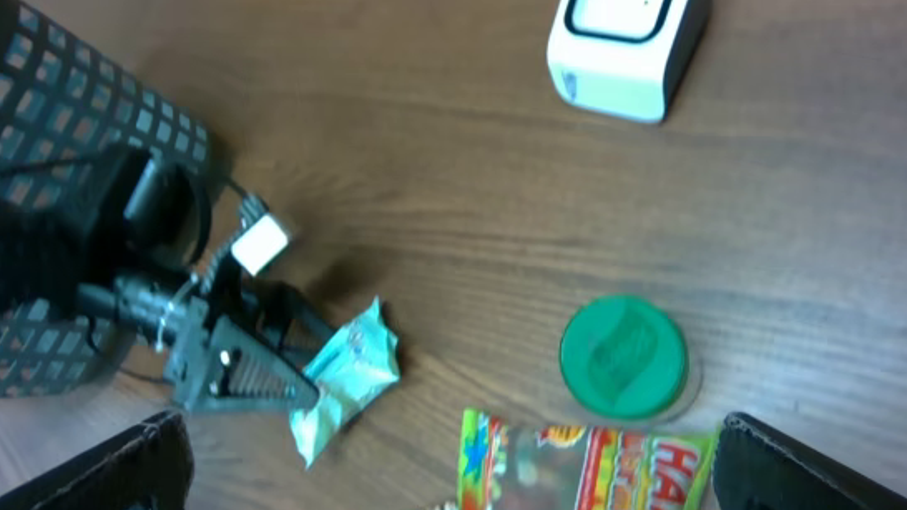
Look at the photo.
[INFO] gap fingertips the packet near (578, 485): 9.7 inches
